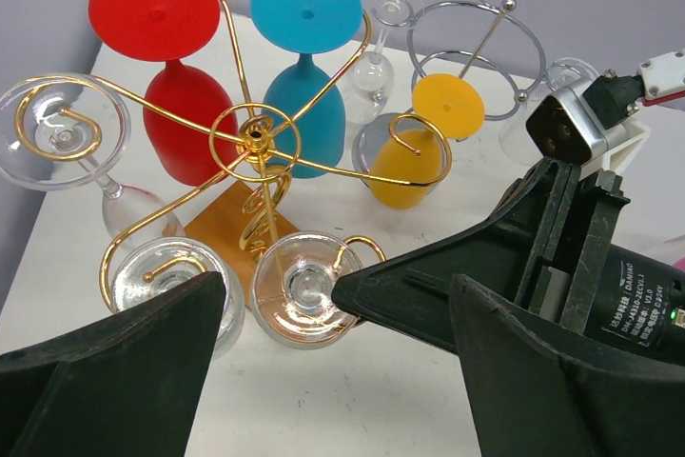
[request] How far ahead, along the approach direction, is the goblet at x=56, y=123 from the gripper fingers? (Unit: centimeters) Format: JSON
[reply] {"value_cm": 10.0}
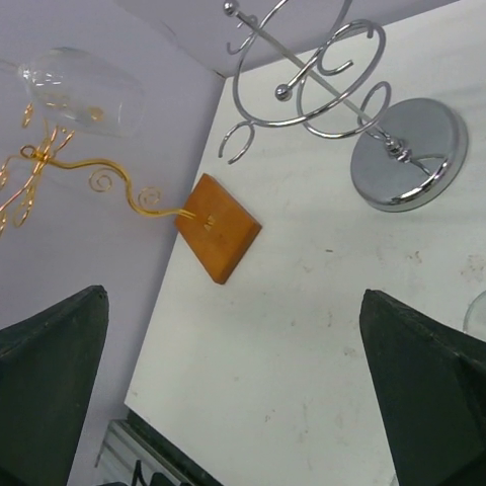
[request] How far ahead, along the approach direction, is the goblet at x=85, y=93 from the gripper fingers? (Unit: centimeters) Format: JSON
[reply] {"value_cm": 25.8}
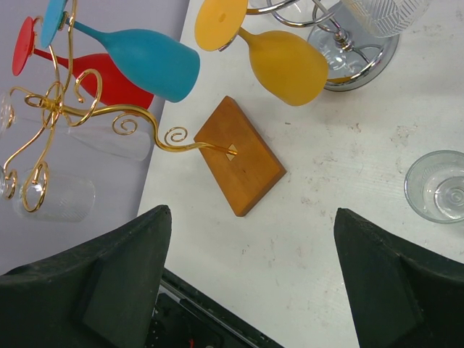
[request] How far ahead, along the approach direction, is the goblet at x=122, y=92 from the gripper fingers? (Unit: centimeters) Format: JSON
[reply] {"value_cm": 32.1}
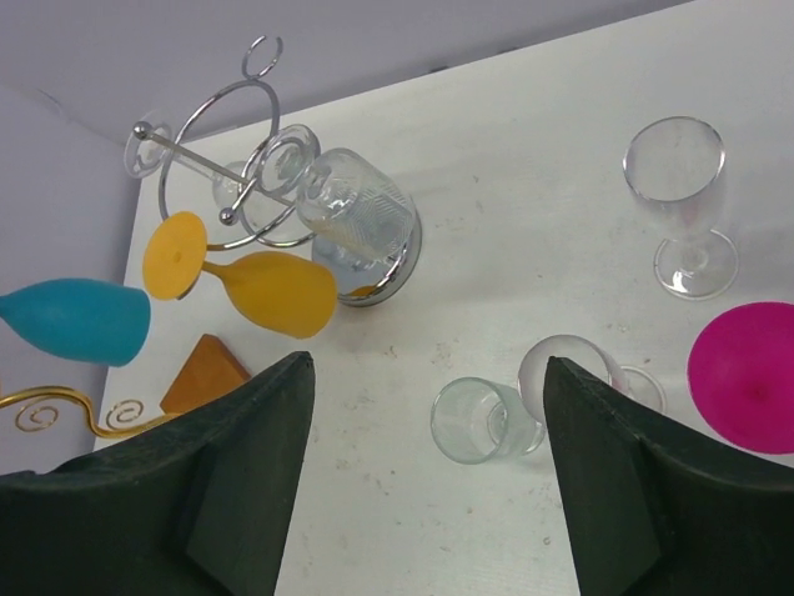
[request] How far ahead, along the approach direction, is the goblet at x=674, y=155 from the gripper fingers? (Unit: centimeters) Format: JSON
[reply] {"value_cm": 18.0}
